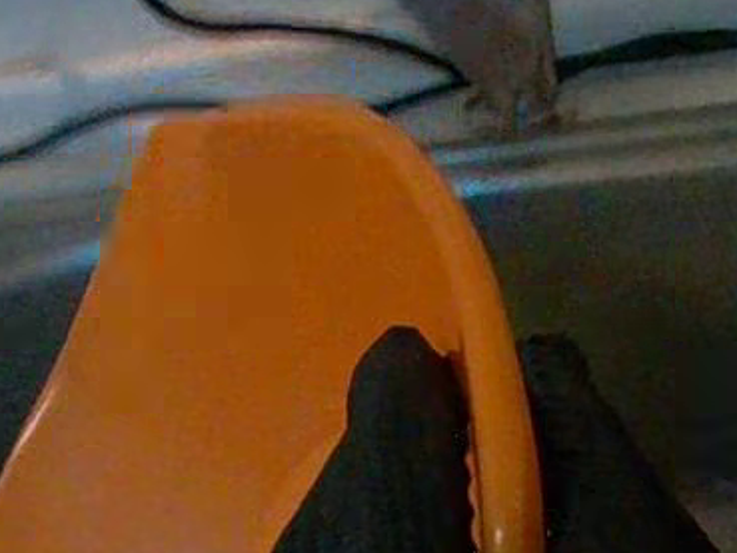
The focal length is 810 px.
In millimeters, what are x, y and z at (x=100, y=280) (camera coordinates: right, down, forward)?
(-68, 1, 209)

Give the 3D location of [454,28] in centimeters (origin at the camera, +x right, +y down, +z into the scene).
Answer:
(2.9, -8.4, 27.5)

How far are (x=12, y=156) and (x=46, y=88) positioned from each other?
0.04 m

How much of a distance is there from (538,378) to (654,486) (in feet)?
0.06

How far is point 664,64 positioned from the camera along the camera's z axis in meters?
0.34

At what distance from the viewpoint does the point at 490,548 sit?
63 millimetres

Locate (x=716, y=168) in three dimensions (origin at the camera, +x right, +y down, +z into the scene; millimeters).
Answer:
(122, -38, 275)

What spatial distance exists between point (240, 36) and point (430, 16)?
0.362 ft

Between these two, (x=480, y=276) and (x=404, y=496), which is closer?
(x=404, y=496)

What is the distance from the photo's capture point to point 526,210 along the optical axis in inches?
11.43

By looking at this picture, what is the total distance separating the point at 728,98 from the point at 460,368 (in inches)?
11.04

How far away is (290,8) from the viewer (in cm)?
34.7

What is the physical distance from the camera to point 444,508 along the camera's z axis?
0.06m

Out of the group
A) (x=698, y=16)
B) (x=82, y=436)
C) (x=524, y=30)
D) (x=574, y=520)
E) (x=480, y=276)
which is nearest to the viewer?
(x=574, y=520)

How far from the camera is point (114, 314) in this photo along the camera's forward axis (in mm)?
209

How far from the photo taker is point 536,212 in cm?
29.0

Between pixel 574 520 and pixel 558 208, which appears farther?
pixel 558 208

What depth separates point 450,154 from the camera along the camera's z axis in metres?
0.30

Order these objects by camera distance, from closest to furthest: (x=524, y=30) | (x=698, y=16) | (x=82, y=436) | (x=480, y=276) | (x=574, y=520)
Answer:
(x=574, y=520), (x=480, y=276), (x=82, y=436), (x=524, y=30), (x=698, y=16)

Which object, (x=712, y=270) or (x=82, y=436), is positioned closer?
(x=82, y=436)

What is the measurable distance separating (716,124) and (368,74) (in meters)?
0.14

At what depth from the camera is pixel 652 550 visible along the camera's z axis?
0.195 ft

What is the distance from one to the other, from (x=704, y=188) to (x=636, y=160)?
26 millimetres
